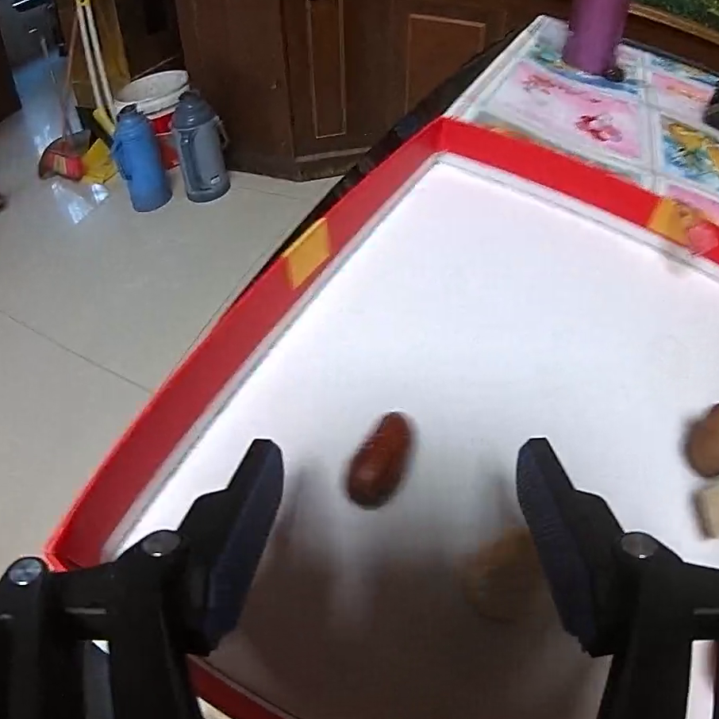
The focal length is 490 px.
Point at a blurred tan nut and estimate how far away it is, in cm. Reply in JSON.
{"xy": [502, 578], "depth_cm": 11.0}
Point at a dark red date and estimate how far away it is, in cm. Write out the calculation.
Pixel: (377, 459)
Edge pixels: (357, 505), (405, 416)
Span in the image = √((405 − 357)² + (505 − 416)²) = 101 px
Physical span ≈ 2.9 cm
Depth = focal length × physical span ÷ span in the image = 490 × 2.9 ÷ 101 = 14.1 cm
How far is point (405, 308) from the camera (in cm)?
18.7
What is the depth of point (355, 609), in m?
0.116
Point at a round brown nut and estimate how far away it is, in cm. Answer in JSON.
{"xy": [718, 436], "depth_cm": 13.7}
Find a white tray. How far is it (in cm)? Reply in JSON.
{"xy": [562, 311], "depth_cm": 19.2}
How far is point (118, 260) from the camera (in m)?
1.304
